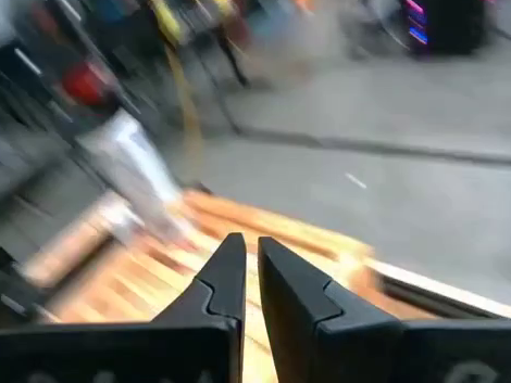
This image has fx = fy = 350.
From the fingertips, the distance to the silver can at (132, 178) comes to 27.4 centimetres.
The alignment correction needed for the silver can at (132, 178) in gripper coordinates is 10.6 centimetres left and 6.3 centimetres down.
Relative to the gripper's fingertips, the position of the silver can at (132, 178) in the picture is higher.
